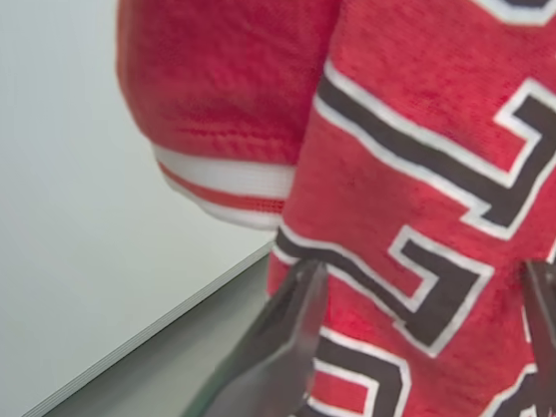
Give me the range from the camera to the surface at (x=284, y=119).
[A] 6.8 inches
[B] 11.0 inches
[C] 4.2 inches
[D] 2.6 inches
C
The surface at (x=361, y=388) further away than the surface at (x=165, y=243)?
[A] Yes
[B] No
B
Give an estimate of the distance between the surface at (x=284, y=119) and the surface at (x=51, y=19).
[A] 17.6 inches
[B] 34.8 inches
A
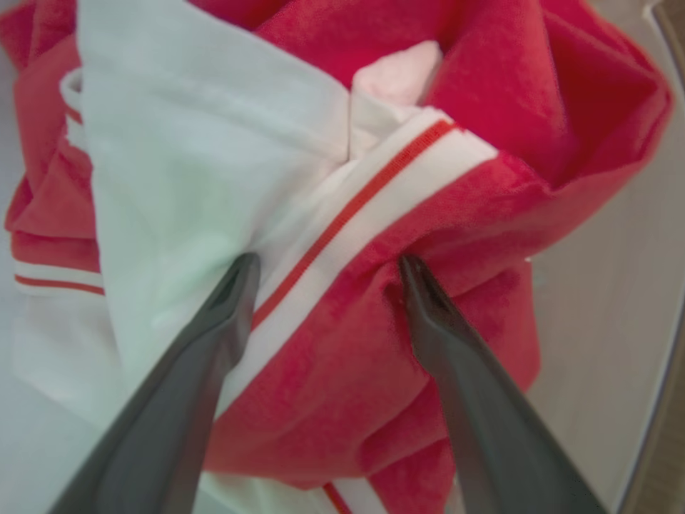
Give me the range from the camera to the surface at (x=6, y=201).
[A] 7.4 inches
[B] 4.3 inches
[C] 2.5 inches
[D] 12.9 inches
B
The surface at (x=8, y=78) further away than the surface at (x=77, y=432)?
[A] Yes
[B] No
B
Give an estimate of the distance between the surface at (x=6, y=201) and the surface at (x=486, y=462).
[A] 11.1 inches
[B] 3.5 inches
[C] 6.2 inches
C
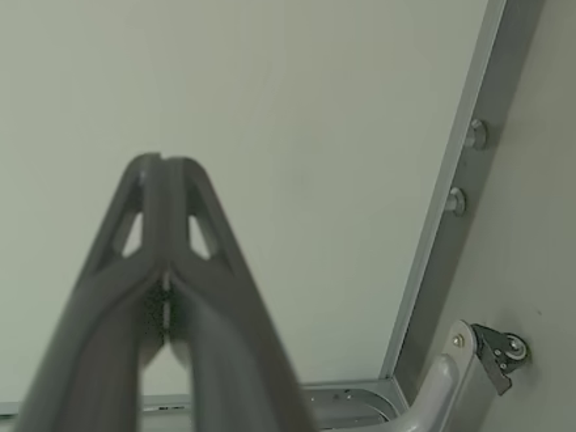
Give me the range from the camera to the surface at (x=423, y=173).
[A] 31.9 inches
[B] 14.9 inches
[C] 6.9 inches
A
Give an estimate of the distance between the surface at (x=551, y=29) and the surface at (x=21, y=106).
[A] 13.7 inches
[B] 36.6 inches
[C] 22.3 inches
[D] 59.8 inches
C
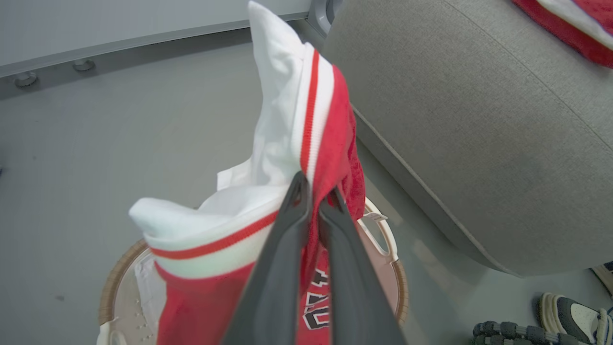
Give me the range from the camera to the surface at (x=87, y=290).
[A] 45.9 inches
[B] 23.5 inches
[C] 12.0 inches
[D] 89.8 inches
C
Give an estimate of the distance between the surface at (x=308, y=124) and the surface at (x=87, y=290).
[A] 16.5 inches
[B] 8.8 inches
A
